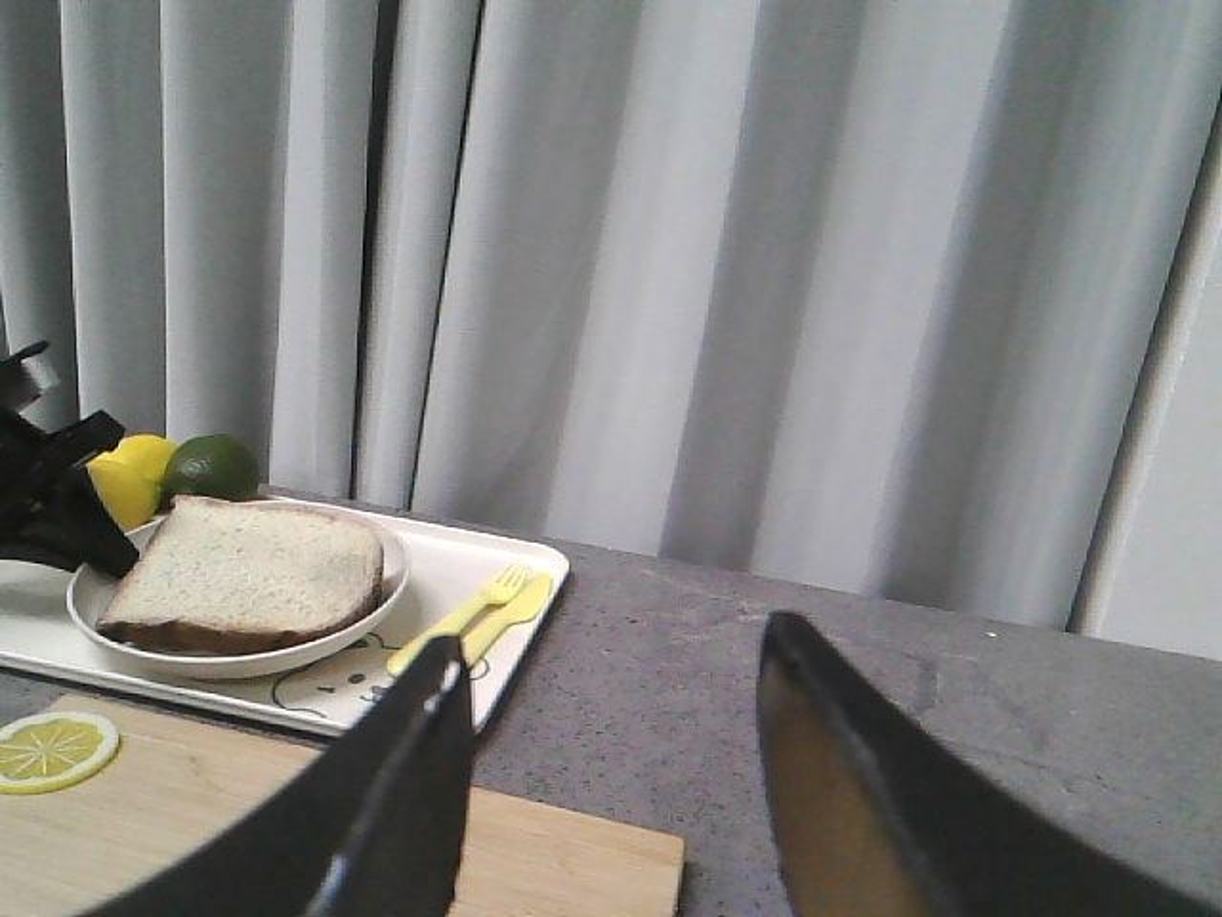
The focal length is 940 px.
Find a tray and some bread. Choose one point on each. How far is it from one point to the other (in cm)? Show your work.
Tray: pixel (319, 698), depth ~ 53.0 cm
Bread: pixel (231, 577), depth ~ 55.8 cm
Difference across the image ~ 8.7 cm
Depth difference = 55.8 - 53.0 = 2.8 cm
Distance = sqrt(difference across the image**2 + depth difference**2) = sqrt(8.7**2 + 2.8**2) = 9.1 cm
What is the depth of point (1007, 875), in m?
0.063
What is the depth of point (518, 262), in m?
0.753
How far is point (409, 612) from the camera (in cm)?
63.6
